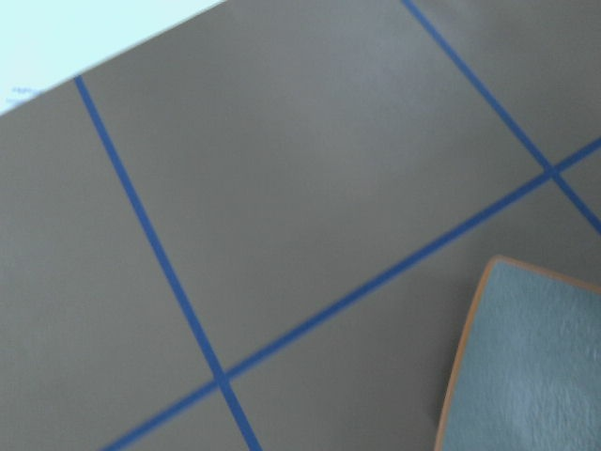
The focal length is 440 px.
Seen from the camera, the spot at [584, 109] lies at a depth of 48.9 cm.
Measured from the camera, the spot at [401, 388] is 40.8 cm away.
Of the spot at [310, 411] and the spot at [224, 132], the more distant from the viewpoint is the spot at [224, 132].
